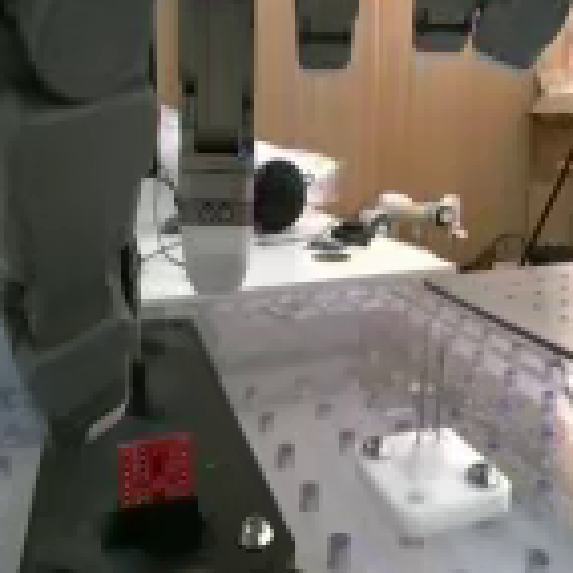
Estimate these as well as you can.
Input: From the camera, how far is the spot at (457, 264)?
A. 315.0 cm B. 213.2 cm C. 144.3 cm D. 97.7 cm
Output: A. 315.0 cm
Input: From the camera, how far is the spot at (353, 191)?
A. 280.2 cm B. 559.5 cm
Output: A. 280.2 cm
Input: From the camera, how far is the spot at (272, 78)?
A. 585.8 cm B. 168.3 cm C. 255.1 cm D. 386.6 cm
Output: C. 255.1 cm
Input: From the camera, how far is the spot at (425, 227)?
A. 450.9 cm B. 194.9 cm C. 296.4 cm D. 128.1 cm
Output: C. 296.4 cm
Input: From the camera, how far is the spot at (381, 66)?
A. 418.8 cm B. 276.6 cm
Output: B. 276.6 cm
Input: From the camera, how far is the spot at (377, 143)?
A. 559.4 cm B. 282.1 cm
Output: B. 282.1 cm
